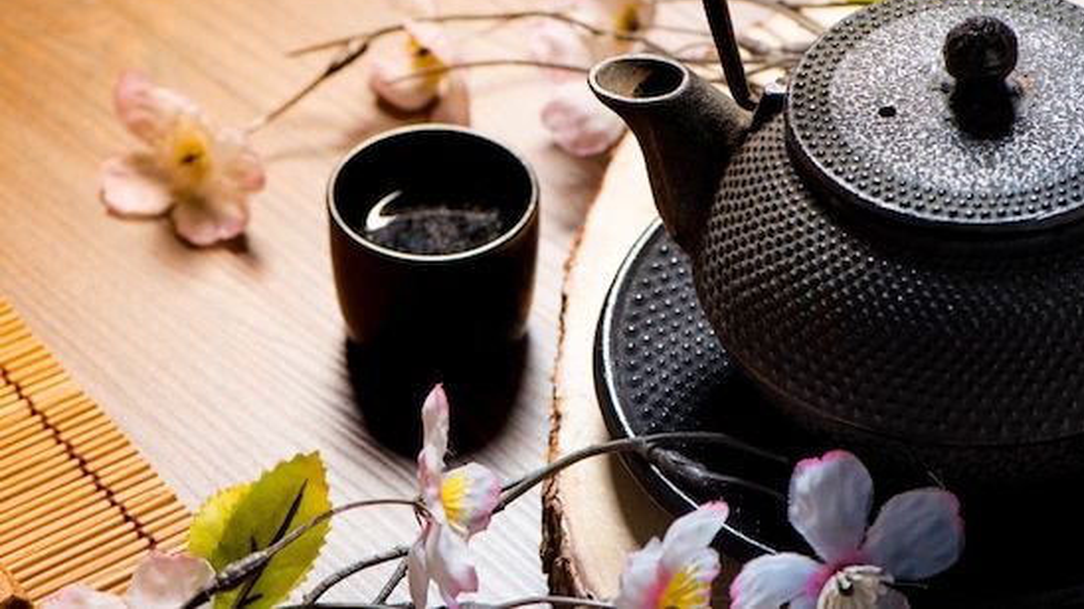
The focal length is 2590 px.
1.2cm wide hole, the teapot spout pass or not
no
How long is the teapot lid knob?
2.8cm
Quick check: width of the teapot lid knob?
1.4cm
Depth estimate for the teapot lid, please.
61.2cm
